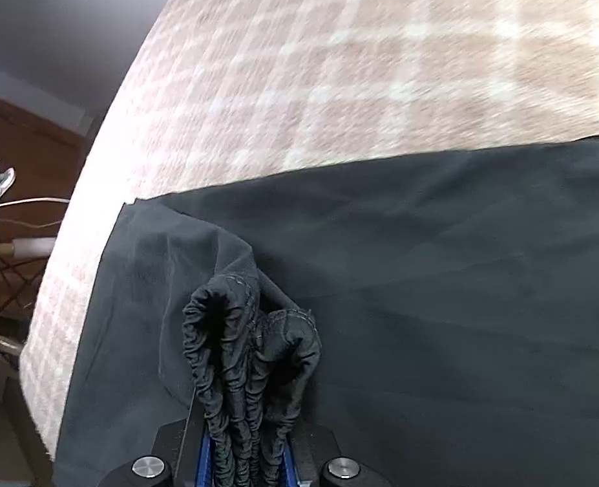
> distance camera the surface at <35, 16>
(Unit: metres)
About 0.707 metres from the camera.
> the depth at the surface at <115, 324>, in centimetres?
Maybe 19.2 centimetres.
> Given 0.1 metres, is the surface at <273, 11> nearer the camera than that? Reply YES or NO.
NO
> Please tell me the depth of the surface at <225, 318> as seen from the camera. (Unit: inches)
Maybe 3.7 inches.
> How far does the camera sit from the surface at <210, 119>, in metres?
Around 0.237 metres.
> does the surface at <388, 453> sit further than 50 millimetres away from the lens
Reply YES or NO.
YES
